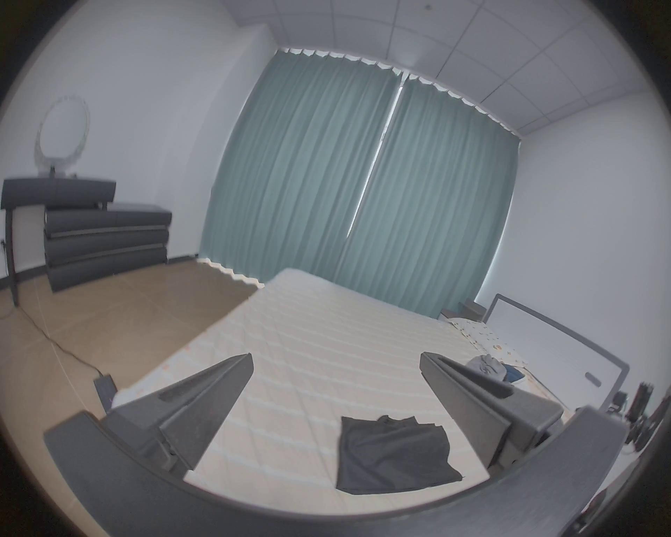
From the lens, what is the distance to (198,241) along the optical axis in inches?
72.19

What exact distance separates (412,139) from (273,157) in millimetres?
1458

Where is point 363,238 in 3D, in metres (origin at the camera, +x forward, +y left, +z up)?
(1.777, -0.287, 0.294)

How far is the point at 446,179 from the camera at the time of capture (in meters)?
1.587

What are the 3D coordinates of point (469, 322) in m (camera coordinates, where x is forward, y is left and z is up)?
(1.415, -1.257, -0.499)

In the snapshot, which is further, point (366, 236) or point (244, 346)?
point (366, 236)

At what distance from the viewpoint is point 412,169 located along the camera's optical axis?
1.601 meters

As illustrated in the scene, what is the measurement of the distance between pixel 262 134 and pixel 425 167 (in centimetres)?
176.5

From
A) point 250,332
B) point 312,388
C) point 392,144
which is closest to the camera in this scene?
point 312,388

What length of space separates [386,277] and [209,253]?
2060 millimetres

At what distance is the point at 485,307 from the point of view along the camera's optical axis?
1617 millimetres

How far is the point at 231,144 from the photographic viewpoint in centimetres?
164.4

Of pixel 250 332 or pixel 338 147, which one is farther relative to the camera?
pixel 338 147

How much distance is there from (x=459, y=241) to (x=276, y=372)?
6.683 ft

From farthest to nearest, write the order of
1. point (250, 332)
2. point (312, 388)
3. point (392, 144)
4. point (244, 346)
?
1. point (392, 144)
2. point (250, 332)
3. point (244, 346)
4. point (312, 388)

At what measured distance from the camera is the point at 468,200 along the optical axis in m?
1.605

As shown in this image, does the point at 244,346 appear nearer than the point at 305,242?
Yes

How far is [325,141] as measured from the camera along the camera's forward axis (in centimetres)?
161.0

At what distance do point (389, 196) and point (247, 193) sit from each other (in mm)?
1479

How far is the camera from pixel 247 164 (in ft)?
5.563

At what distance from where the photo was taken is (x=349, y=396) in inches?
18.52

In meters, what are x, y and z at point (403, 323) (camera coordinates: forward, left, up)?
(1.180, -0.473, -0.382)

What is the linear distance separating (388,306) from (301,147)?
1753 mm
